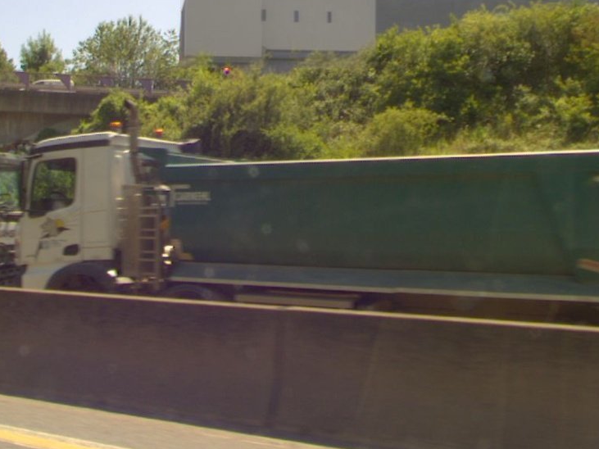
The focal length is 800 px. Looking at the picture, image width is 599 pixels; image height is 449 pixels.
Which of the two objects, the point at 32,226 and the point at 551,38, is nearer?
the point at 32,226

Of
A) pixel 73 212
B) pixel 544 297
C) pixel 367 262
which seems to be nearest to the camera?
pixel 544 297

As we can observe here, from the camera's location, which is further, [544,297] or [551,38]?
[551,38]

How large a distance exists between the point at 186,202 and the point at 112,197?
49.3 inches

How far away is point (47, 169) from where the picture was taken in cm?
1141

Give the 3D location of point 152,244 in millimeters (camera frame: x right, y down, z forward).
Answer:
(-2028, 271, 10833)

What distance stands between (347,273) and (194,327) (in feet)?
12.5

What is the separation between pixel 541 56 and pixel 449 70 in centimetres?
399

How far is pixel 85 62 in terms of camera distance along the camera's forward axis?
57446 mm

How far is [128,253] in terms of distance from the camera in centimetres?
1078

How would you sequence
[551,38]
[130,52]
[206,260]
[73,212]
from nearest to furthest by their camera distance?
[206,260], [73,212], [551,38], [130,52]

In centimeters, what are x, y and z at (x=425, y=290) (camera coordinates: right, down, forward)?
(133, 68, 909)

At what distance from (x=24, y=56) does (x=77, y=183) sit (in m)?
53.8

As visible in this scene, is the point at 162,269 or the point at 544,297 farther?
the point at 162,269

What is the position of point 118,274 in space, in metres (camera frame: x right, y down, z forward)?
(-2.61, 0.70, 11.35)

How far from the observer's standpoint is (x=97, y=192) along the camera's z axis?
10964 mm

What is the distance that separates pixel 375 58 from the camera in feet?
136

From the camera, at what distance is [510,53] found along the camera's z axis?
37240mm

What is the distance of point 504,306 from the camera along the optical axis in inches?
378

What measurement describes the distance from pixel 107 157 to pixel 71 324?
4.80 meters

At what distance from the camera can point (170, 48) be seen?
195 feet

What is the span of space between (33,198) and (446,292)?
20.3ft

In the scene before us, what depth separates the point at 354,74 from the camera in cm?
4110
